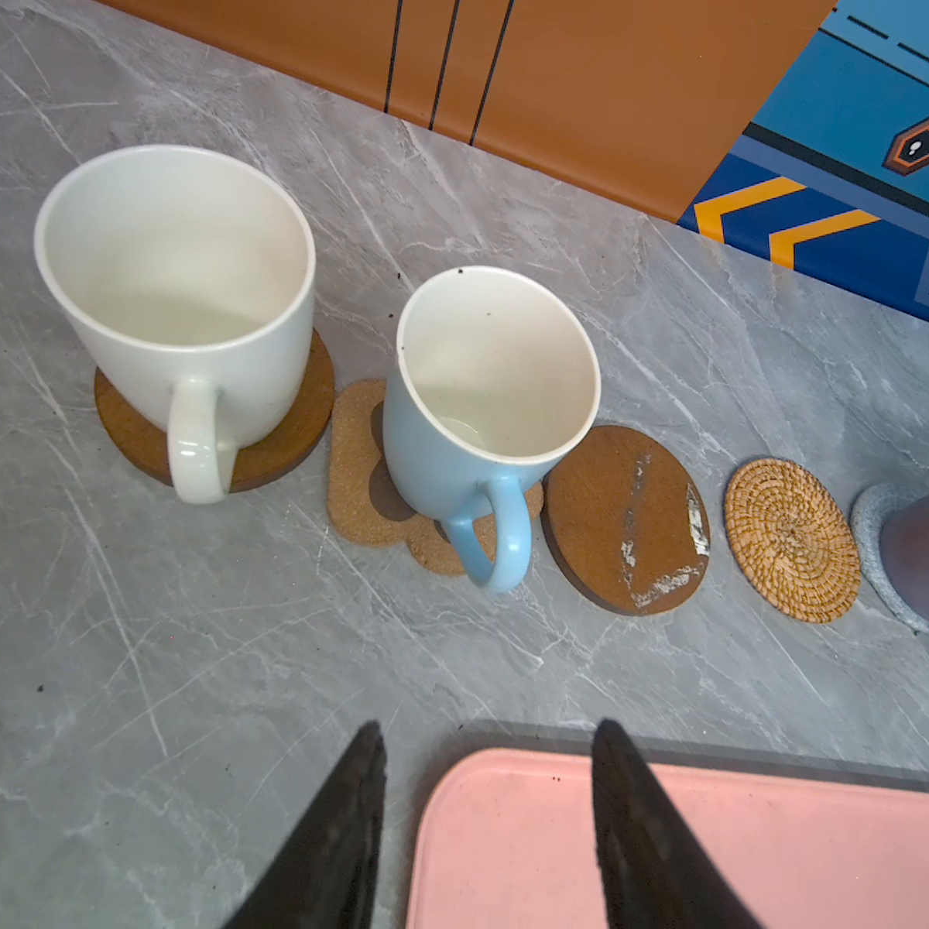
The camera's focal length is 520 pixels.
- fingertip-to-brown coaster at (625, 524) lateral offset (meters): right: 0.082
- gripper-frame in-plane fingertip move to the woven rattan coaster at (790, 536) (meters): right: 0.207, down: 0.116
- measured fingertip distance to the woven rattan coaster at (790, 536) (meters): 0.329
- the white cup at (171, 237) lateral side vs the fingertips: left
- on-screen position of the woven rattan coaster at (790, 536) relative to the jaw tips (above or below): above
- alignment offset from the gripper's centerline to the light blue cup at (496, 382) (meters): right: 0.006, up: 0.000
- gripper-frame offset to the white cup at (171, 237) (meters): left: 0.125, up: 0.067, forward: 0.163
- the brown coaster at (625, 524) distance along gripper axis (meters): 0.195
